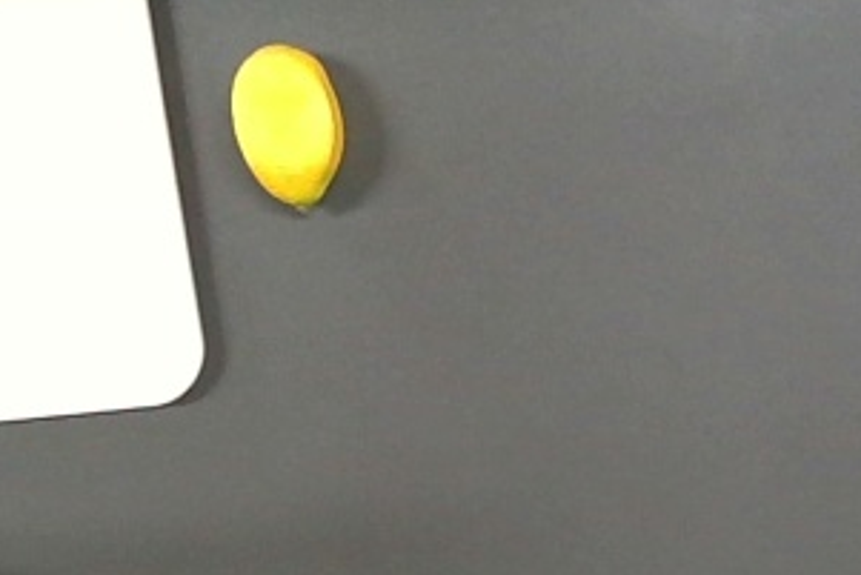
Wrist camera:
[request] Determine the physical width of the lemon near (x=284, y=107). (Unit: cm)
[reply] 5.4
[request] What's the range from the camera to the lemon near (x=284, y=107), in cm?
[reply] 57.3
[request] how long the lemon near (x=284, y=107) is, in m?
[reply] 0.080
